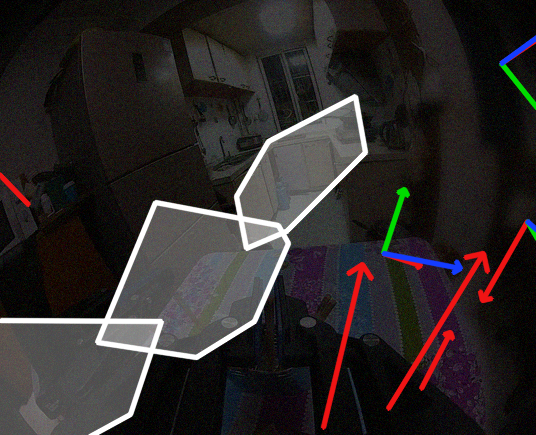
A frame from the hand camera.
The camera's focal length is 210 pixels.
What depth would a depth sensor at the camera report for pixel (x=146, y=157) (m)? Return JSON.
{"estimate_m": 0.690}
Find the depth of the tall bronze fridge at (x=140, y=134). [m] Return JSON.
{"estimate_m": 0.647}
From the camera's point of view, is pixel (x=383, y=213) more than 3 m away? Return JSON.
{"estimate": false}
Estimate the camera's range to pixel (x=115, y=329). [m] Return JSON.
{"estimate_m": 0.093}
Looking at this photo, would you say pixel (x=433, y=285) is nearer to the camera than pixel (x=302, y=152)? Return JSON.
{"estimate": true}
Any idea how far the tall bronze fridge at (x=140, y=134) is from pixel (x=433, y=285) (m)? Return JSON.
{"estimate_m": 1.069}
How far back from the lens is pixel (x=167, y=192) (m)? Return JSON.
{"estimate_m": 0.796}
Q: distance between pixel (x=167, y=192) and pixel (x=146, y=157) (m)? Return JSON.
{"estimate_m": 0.174}
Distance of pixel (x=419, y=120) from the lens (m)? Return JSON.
{"estimate_m": 0.799}
